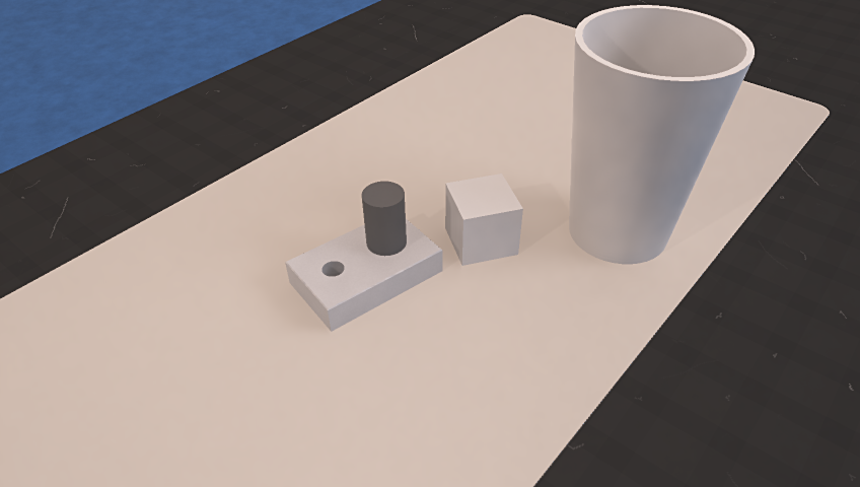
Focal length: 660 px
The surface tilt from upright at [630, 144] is 6 deg.
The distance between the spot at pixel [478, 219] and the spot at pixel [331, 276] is 7.6 cm.
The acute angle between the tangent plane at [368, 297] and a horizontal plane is 90 deg.
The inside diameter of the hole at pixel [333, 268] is 1.1 cm.
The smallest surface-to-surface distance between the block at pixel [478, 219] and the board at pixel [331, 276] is 1.1 cm.
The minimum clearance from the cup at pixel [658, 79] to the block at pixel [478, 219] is 2.8 cm.
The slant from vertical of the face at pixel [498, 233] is 0 deg.
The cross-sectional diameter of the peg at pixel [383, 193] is 2.0 cm.
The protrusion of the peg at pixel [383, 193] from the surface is 3.0 cm.
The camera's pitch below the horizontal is 42 deg.
